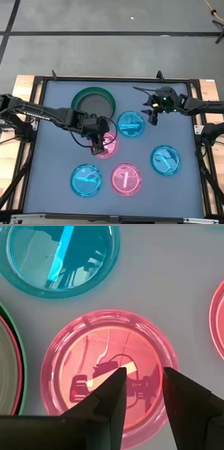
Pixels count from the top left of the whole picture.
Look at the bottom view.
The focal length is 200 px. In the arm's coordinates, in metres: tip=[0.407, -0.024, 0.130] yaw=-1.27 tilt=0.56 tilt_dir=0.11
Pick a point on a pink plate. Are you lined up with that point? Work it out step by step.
Pink plate: at (20, 375)
Spot straight below the gripper: (121, 378)
Offset right in the image ≈ -0.103 m
Offset up in the image ≈ 0.003 m
Image right, in the arm's axes = (cos(yaw), sin(yaw)) = (cos(-1.27), sin(-1.27)) = (0.296, -0.955)
Image up, in the arm's axes = (-sin(yaw), cos(yaw)) = (0.955, 0.296)
Move = offset right · image right + offset up · image up = -0.103 · (0.296, -0.955) + 0.003 · (0.955, 0.296) = (-0.028, 0.099) m
New position = tip + move = (0.407, -0.024) + (-0.028, 0.099) = (0.379, 0.075) m
Length of the move = √((-0.028)² + 0.099²) = 0.103 m
Lined up (within 0.02 m)? 0.103 ≥ 0.02, so no
